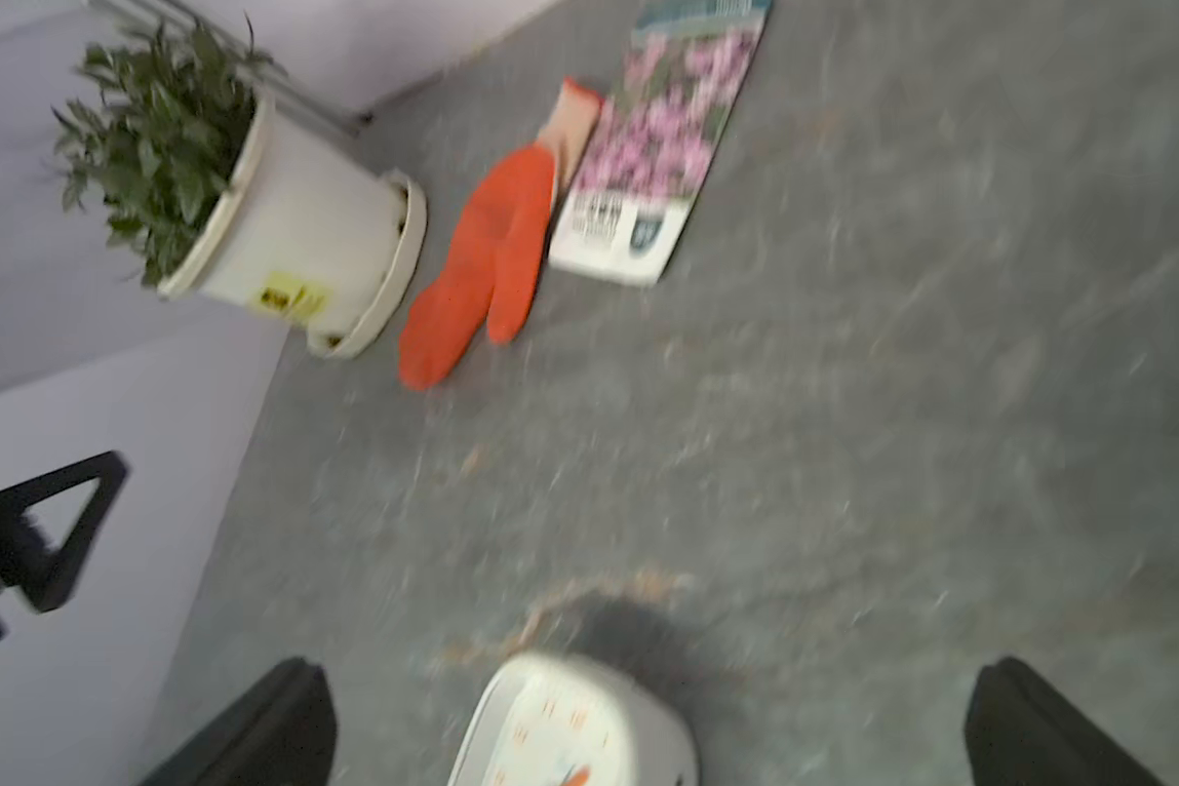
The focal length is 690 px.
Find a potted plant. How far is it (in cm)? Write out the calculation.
Pixel: (250, 214)
Edges: (143, 283), (297, 124)
Apparent size = √((297 - 143)² + (283 - 124)²) = 221 px
Physical size ≈ 15.9 cm
Distance from the camera = focal length × physical size / apparent size = 690 × 15.9 / 221 = 49.6 cm
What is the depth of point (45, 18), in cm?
66.4
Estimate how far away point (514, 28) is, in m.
0.606
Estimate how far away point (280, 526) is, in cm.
57.2
